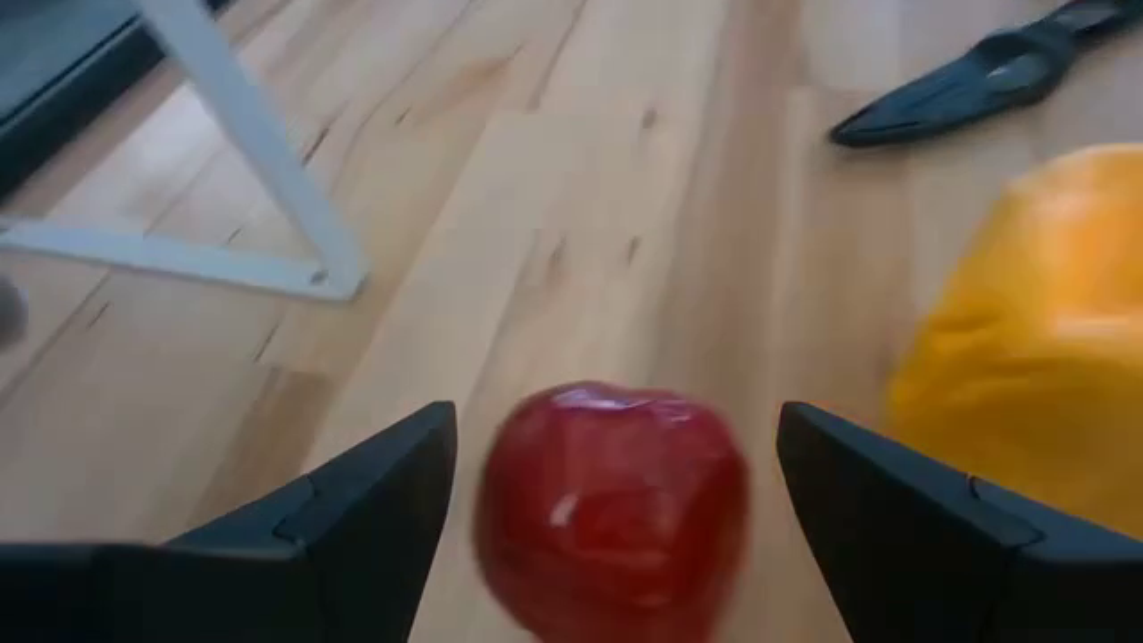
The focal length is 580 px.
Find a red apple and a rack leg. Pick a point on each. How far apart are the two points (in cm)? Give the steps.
Red apple: at (613, 509), depth ≈ 10.5 cm
Rack leg: at (268, 161), depth ≈ 16.7 cm
Difference in the image plane ≈ 12.5 cm
Depth difference = 16.7 − 10.5 = 6.2 cm
Total distance = √(difference in the image plane² + depth difference²) = √(12.5² + 6.2²) = 14.0 cm
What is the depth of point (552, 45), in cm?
30.5
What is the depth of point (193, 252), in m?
0.244
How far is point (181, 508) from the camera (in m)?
0.176
